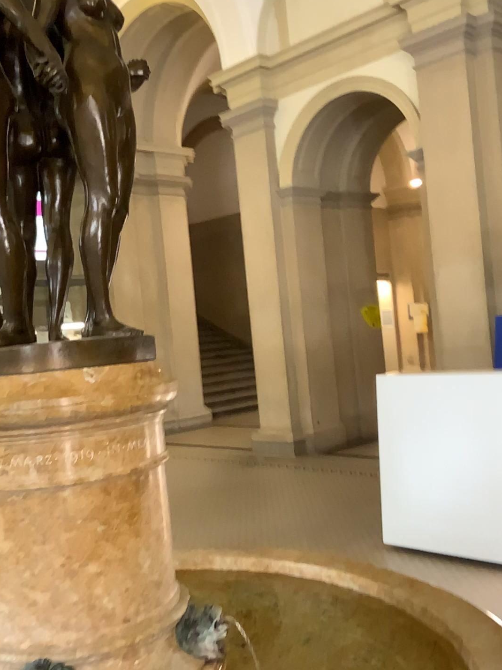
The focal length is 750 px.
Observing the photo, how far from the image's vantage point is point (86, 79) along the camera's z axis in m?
1.58

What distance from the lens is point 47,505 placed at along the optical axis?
1.48m

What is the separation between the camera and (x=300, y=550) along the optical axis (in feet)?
8.33

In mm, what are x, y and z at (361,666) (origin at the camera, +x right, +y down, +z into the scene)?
(272, 821, 1870)

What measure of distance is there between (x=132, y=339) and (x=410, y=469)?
140 inches

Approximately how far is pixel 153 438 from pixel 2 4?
951mm

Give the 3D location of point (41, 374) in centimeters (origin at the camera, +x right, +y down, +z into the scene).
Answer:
(-41, 8, 146)

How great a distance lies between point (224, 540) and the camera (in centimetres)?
482

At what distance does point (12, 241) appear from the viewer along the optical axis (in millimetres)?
1572

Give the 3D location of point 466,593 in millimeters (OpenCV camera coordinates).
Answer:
(1220, 1461, 4294)

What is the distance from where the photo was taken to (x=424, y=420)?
473 centimetres

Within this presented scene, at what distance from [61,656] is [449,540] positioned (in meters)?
3.62

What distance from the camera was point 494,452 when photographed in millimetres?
4418

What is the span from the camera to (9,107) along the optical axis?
5.19ft

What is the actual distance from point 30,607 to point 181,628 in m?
0.35

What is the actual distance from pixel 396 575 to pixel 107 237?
130 cm

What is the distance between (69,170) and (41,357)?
433 millimetres

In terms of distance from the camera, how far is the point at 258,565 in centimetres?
245
